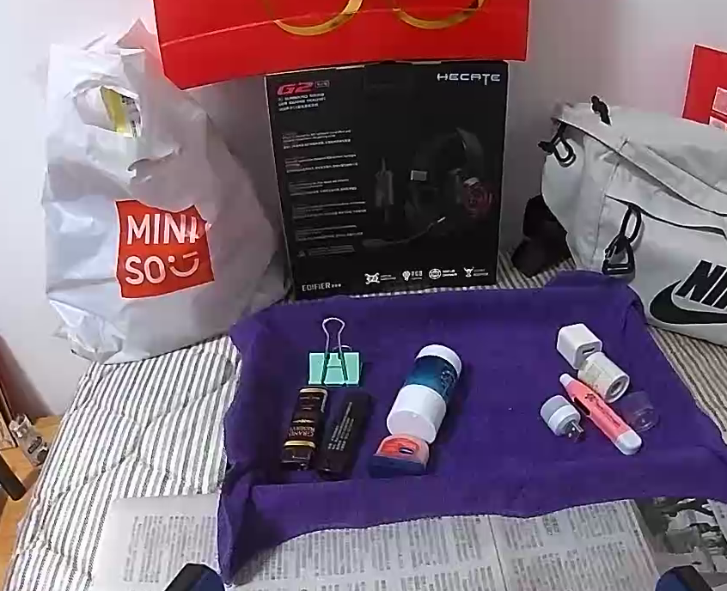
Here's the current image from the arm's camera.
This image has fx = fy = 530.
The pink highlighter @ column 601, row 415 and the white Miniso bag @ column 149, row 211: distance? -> ~39 centimeters.
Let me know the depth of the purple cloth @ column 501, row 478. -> ~29 centimeters.
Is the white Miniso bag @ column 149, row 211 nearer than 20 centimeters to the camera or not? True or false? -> False.
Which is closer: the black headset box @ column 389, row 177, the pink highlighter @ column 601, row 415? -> The pink highlighter.
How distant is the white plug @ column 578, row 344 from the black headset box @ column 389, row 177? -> ~23 centimeters.
